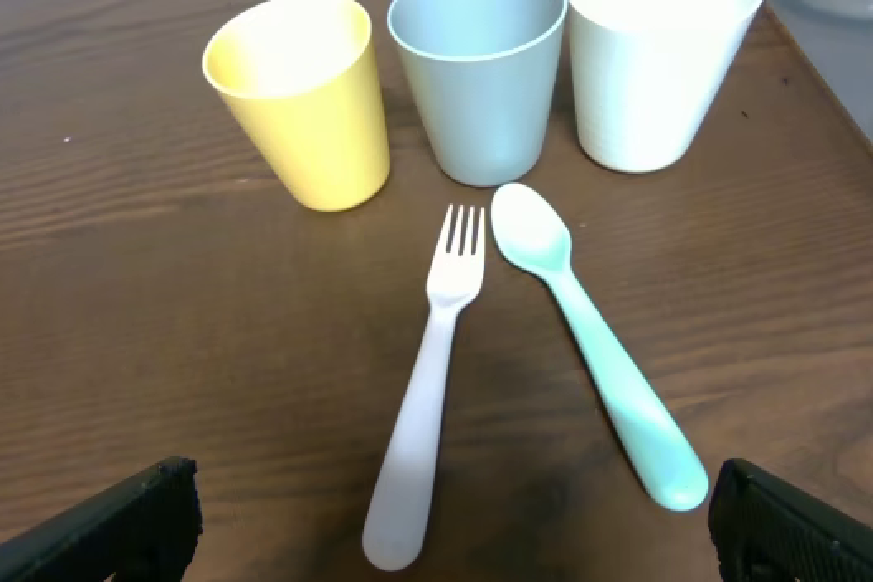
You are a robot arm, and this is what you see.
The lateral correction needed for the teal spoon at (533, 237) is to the right.
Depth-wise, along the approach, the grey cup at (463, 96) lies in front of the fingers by 0.172 meters.
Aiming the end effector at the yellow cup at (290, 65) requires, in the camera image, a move up.
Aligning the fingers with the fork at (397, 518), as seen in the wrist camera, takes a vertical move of 0.085 meters down.
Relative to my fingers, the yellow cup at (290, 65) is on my left.
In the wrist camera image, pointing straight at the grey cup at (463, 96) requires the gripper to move up.
